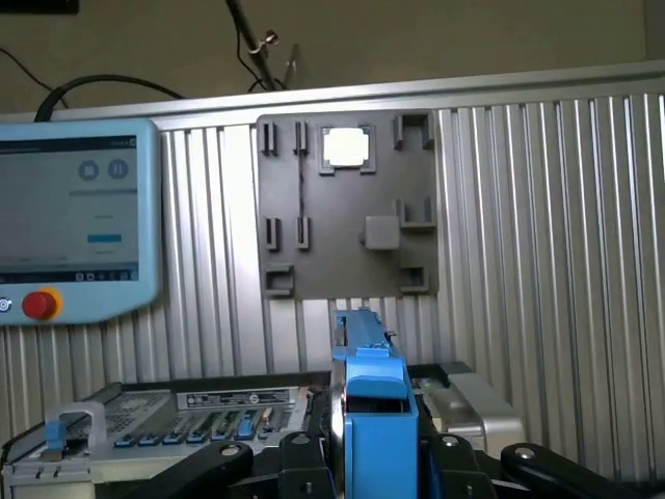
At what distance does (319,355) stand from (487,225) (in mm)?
250

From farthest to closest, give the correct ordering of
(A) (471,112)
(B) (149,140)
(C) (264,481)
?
1. (A) (471,112)
2. (B) (149,140)
3. (C) (264,481)

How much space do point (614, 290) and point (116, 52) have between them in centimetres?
157.1

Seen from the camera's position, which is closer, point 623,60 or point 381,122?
point 381,122

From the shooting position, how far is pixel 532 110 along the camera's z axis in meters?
0.478

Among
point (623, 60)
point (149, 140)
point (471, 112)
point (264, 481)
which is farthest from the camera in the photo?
point (623, 60)

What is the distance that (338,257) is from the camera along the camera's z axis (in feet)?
1.572

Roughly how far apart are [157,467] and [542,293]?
0.434m

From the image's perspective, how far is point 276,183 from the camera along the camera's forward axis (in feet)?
1.573

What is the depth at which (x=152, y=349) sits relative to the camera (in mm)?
490

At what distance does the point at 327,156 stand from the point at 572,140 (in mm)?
288

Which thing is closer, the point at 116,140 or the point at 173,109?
the point at 116,140

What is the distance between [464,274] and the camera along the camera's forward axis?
1.579 feet

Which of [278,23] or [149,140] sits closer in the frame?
[149,140]

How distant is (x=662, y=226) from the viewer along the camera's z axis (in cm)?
47.3

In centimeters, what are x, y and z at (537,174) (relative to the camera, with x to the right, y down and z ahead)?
(24.2, -9.4, 47.7)

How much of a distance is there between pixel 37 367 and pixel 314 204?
395mm

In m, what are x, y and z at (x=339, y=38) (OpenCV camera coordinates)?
(0.025, -0.718, 1.355)

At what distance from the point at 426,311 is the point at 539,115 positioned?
0.268 metres

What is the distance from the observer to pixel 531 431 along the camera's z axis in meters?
0.479

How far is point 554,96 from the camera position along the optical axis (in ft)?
1.568

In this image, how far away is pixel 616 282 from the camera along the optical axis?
47.4 cm

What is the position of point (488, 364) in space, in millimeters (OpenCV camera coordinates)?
(185, 130, 480)
